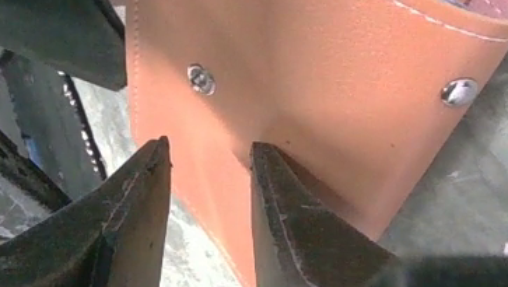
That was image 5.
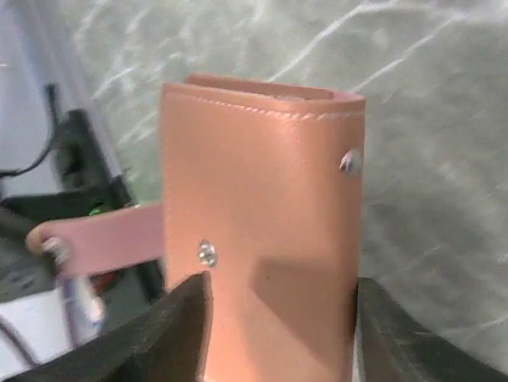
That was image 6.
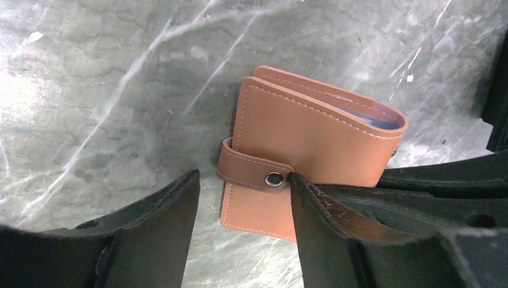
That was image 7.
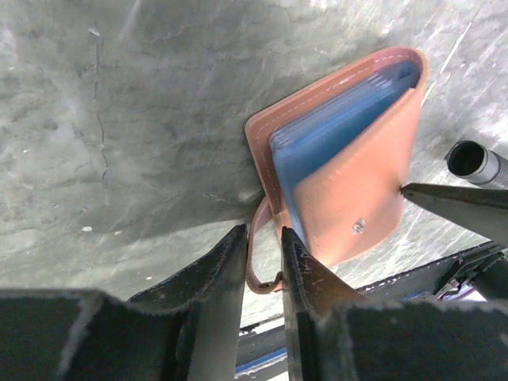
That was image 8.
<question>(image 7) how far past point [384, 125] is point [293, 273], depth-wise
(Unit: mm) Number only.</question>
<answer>146</answer>
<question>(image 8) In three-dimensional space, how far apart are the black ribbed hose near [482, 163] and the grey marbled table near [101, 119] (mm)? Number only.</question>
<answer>212</answer>
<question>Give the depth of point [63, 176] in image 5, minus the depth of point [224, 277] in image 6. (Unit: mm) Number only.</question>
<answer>141</answer>
